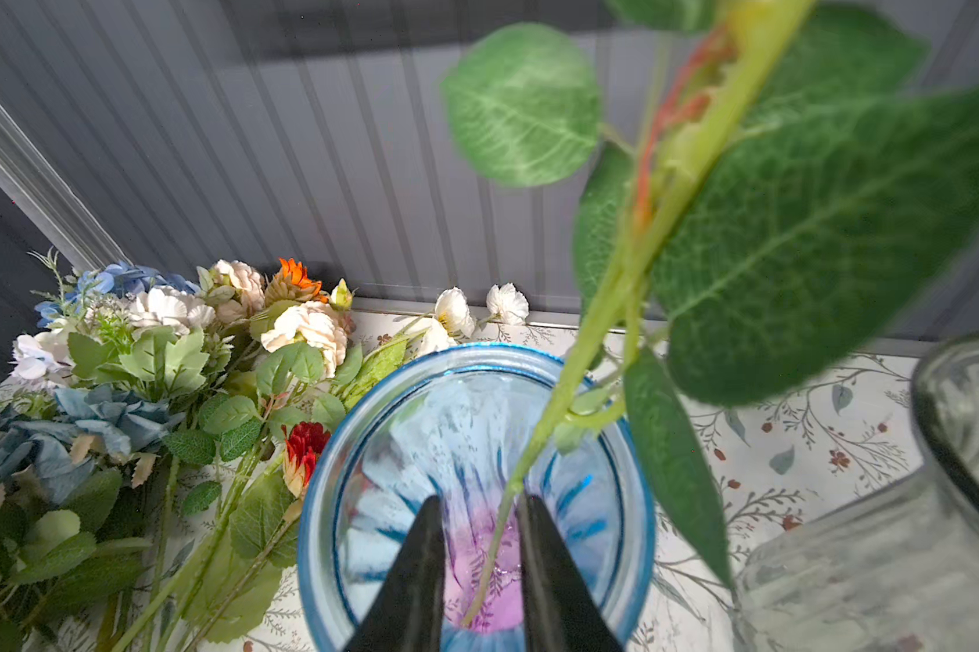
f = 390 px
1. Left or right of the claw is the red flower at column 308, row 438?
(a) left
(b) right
a
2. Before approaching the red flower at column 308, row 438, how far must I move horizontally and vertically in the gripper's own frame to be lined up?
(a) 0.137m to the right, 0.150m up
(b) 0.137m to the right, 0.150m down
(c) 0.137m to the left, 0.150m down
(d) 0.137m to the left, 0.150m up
c
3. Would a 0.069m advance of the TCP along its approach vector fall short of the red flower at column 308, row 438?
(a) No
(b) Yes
b
